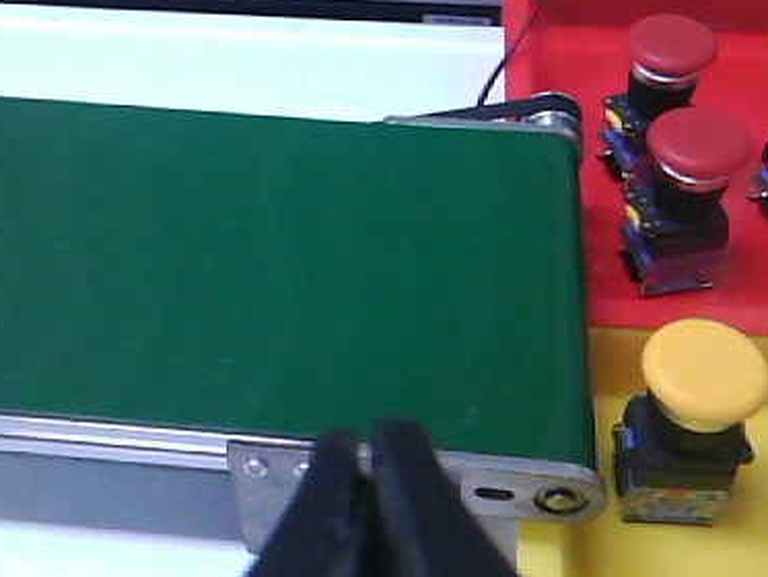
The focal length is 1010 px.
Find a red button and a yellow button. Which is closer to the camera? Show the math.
Red button: at (670, 46), depth ≈ 42.3 cm
Yellow button: at (703, 367), depth ≈ 31.0 cm
Comparison: 31.0 < 42.3
Closer: yellow button
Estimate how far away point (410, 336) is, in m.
0.332
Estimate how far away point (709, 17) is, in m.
0.549
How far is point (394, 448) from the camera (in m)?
0.106
